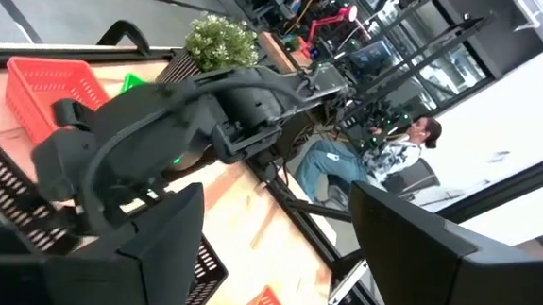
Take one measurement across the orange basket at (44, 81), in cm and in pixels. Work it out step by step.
True size ≈ 12.3 cm
Edges: (11, 109), (87, 63)
Size in the image = √((87 − 11)² + (109 − 63)²) = 89 px
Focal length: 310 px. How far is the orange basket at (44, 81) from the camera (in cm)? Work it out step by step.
Distance = focal length × true size ÷ size in the image = 310 × 12.3 ÷ 89 = 42.8 cm
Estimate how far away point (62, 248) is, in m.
0.341
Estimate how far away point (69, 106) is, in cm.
30.3
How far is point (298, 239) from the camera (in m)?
0.814
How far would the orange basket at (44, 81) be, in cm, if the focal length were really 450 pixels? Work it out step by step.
Distance = focal length × true size ÷ size in the image = 450 × 12.3 ÷ 89 = 62.2 cm
